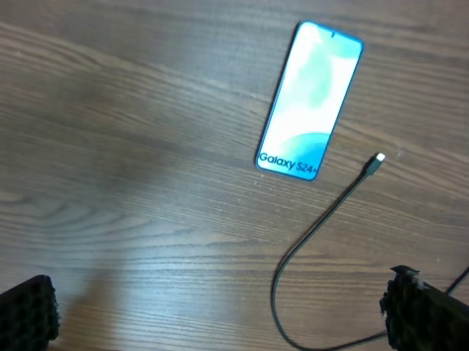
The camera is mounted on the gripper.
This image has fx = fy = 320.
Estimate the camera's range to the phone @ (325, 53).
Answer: roughly 33.0 cm
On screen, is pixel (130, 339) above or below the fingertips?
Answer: below
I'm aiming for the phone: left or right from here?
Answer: right
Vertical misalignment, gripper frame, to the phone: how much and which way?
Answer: up by 4.3 cm
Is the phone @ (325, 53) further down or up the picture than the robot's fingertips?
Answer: up
